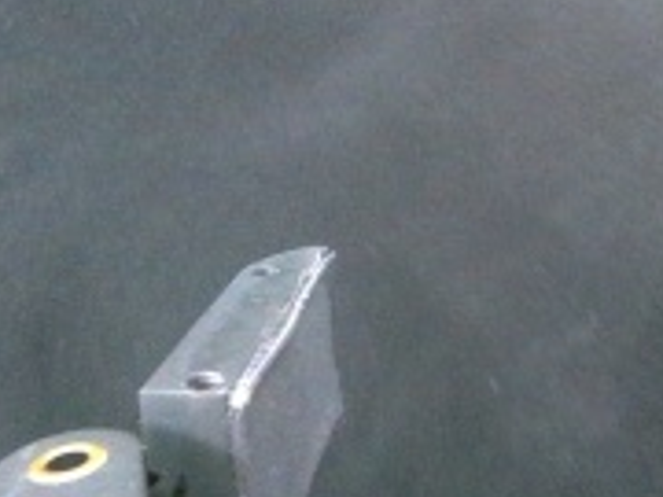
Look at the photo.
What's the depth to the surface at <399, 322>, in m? about 0.137 m
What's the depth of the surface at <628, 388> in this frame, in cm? about 11.8 cm
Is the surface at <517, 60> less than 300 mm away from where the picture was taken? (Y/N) Y
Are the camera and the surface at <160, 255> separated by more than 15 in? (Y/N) N
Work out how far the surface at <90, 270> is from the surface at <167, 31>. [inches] about 2.5 in
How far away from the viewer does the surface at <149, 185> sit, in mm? about 176 mm
